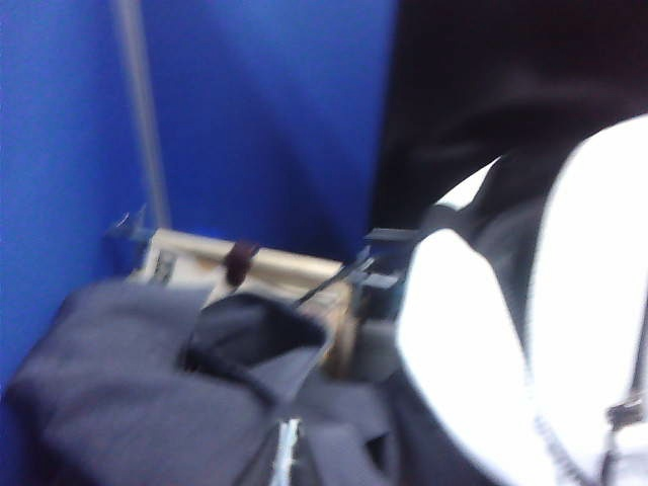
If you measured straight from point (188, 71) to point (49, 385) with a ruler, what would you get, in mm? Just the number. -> 358
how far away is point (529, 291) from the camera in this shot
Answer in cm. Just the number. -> 28.6
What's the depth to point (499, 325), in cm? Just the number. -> 27.1
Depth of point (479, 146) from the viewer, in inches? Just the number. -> 15.4
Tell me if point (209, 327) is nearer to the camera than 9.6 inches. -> No.
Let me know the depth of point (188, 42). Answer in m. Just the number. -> 0.478
